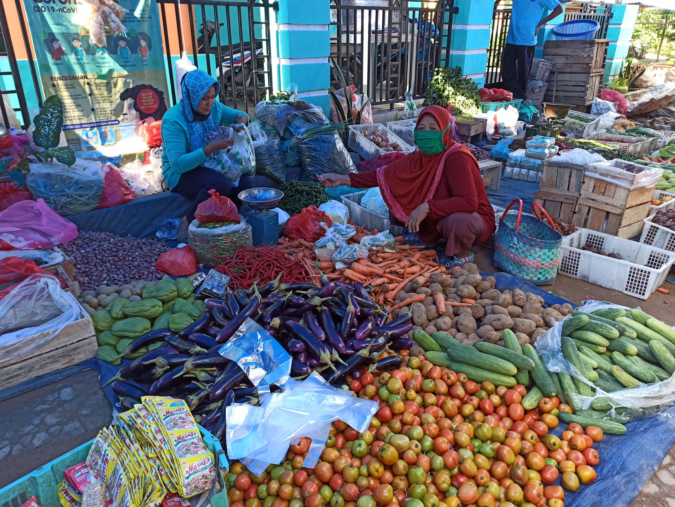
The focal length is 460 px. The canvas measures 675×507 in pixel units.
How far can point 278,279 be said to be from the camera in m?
3.23

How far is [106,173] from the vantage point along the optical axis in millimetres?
4651

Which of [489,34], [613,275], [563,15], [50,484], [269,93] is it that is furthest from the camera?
[563,15]

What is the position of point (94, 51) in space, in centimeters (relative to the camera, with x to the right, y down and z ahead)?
(-258, -214, 489)

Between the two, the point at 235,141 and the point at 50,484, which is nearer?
the point at 50,484

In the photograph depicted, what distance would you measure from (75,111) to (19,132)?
1.90 feet

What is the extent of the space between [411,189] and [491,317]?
1.66m

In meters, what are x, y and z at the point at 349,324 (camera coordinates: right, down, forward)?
(0.07, 0.43, 2.79)

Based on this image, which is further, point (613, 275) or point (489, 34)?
point (489, 34)

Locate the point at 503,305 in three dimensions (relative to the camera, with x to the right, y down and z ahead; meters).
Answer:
(1.17, 0.37, 3.23)

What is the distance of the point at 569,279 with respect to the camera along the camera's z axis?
4149 mm

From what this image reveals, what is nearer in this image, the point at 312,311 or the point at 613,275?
the point at 312,311

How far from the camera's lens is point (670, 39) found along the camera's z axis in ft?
58.7

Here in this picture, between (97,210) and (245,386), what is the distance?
300 centimetres

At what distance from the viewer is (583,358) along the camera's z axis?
105 inches

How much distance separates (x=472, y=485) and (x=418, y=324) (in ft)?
4.18

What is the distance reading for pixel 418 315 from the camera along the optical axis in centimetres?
320

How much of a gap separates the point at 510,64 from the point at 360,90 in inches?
164

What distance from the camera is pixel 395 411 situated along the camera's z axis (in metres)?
2.41

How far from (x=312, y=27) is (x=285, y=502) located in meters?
6.36

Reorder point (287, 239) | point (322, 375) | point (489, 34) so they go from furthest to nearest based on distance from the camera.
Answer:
point (489, 34), point (287, 239), point (322, 375)

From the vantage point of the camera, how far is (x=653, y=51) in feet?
60.1

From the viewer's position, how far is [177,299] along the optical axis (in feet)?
11.1
